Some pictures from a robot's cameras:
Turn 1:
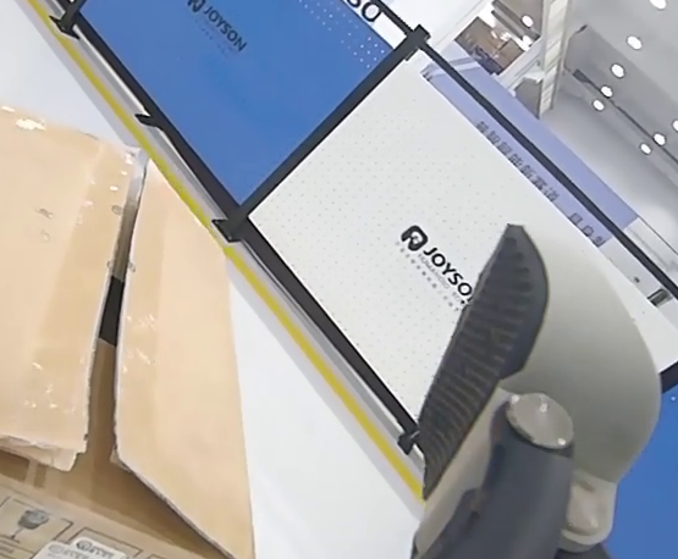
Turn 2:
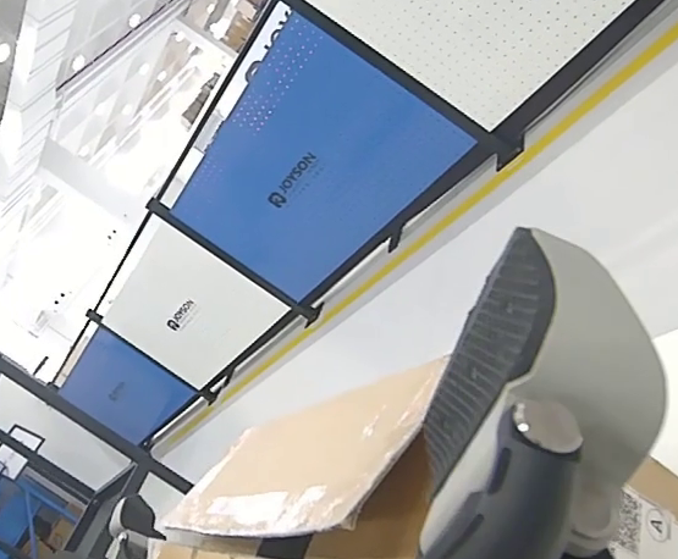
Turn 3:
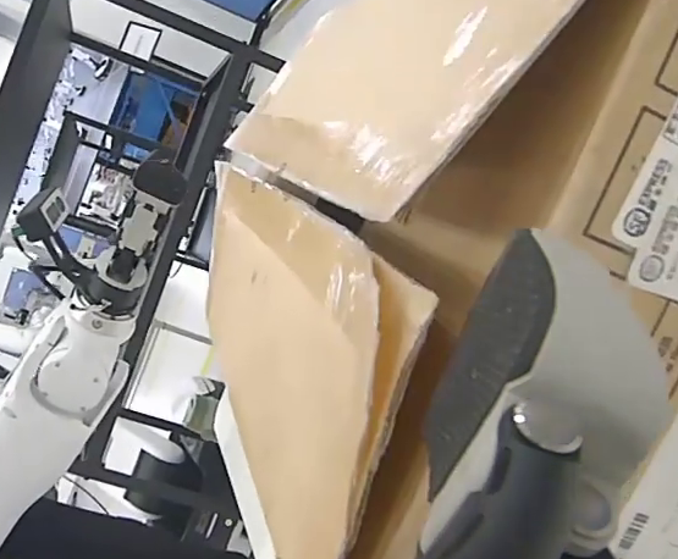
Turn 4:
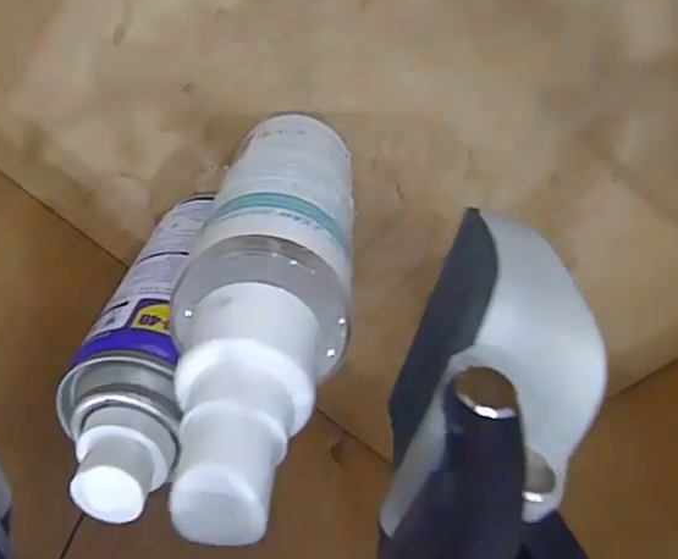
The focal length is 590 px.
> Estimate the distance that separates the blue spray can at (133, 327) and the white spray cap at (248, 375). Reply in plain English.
Close to 6cm.
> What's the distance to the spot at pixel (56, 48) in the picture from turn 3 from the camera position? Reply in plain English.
103cm.
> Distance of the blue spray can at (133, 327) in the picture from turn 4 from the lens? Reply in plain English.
About 15cm from the camera.
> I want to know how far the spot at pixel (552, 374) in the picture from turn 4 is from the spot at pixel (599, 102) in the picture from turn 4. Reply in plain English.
About 13cm apart.
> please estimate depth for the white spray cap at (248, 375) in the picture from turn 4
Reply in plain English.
Estimated at 11cm.
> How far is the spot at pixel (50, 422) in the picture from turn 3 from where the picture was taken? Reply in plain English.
I'd estimate 60cm.
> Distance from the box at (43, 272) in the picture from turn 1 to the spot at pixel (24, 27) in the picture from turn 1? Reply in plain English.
Estimated: 236cm.
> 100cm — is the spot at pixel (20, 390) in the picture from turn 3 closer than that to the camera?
yes
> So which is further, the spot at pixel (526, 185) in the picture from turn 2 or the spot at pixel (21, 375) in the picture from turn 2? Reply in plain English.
I'd go with the spot at pixel (526, 185) in the picture from turn 2.
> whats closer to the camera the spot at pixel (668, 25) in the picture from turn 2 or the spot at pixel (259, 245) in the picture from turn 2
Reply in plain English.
The spot at pixel (668, 25) in the picture from turn 2, it seems.
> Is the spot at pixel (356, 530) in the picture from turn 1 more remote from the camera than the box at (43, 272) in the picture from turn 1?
yes
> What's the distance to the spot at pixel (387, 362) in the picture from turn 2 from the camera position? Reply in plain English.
About 233cm.
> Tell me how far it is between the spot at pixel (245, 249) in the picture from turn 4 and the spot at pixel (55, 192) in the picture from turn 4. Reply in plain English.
13cm
